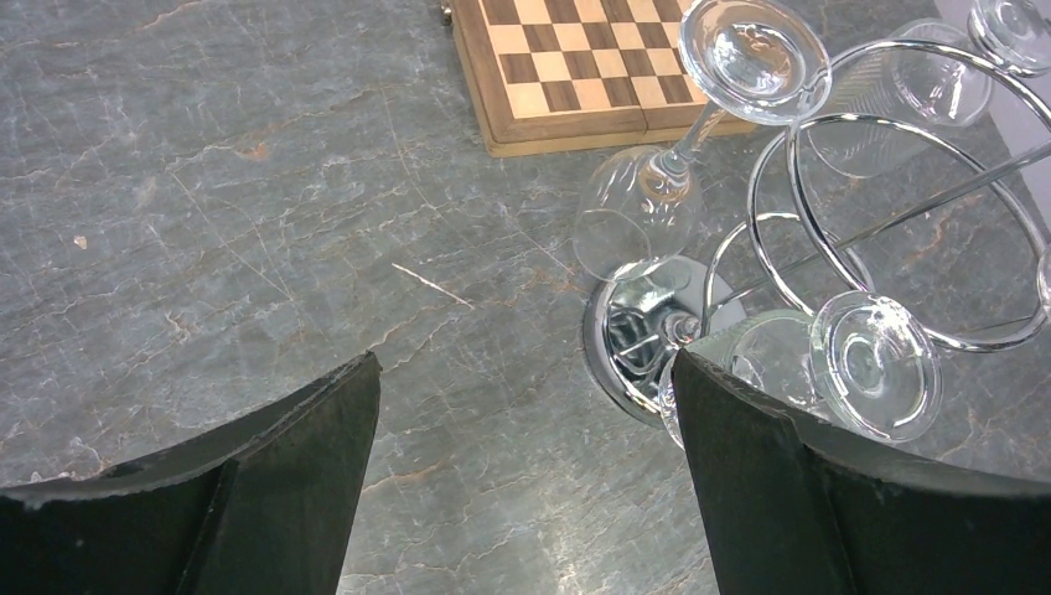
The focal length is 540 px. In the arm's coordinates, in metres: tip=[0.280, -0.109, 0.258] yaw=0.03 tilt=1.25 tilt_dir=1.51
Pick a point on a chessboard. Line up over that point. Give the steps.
Chessboard: at (578, 79)
Spot straight below the gripper: (440, 446)
Offset right in the image ≈ 0.099 m
Offset up in the image ≈ 0.311 m
Image right, in the arm's axes = (cos(yaw), sin(yaw)) = (cos(0.03), sin(0.03)) = (1.000, 0.030)
Image up, in the arm's axes = (-sin(yaw), cos(yaw)) = (-0.030, 1.000)
Move = offset right · image right + offset up · image up = 0.099 · (1.000, 0.030) + 0.311 · (-0.030, 1.000) = (0.090, 0.314) m
Target = tip + move = (0.280, -0.109) + (0.090, 0.314) = (0.370, 0.205) m
Distance to move = √(0.090² + 0.314²) = 0.327 m
Lined up to begin with (within 0.02 m)? 0.327 ≥ 0.02, so no
